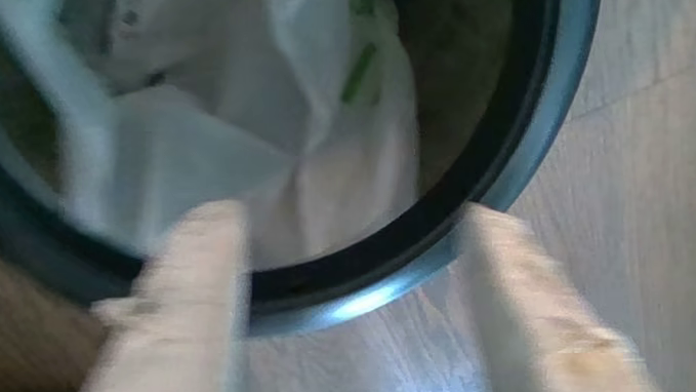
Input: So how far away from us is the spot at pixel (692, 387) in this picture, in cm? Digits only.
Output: 84.2
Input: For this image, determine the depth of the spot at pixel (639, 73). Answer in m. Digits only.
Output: 0.622
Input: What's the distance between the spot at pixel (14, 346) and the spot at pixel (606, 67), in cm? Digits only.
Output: 58.8
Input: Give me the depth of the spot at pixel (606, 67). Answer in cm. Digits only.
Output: 61.1
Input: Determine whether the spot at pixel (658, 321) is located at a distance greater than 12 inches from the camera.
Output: yes
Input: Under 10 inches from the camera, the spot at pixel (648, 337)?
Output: no
